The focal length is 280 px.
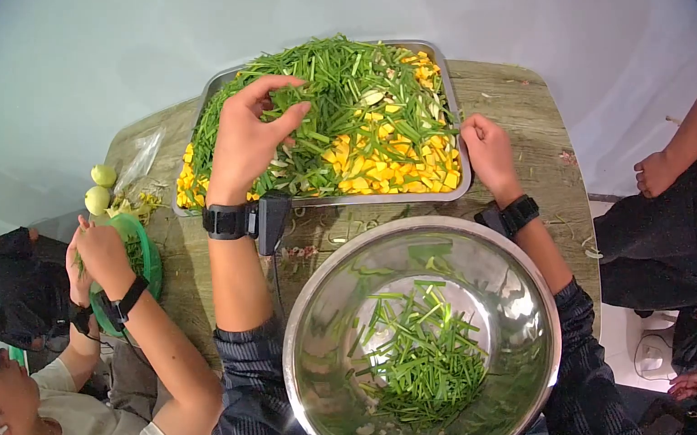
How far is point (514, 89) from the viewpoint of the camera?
0.433 meters

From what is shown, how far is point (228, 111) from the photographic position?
0.249m

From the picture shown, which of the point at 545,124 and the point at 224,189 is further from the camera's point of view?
the point at 545,124

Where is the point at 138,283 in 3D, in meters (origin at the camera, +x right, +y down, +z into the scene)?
(-0.339, 0.098, 0.347)

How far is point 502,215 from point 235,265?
1.089ft

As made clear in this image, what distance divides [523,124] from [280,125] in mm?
416

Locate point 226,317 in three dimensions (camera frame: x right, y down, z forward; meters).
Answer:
(-0.141, 0.112, 0.283)

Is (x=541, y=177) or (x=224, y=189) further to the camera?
(x=541, y=177)

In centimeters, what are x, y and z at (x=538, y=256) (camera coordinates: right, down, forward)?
(23.8, 4.3, 28.6)

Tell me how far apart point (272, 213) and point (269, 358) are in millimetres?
172

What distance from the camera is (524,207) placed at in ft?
1.040

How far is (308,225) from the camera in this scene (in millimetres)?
423

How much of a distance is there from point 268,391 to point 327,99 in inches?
15.07

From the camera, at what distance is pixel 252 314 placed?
29.0cm

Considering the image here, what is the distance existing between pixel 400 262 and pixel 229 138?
29.6 cm

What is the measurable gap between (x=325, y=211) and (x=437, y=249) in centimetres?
19.0

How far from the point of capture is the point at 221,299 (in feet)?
0.929

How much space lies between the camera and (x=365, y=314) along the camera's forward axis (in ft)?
1.214

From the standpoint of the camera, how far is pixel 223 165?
0.254m

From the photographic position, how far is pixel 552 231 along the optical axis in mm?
355

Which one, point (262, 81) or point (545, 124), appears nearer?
point (262, 81)
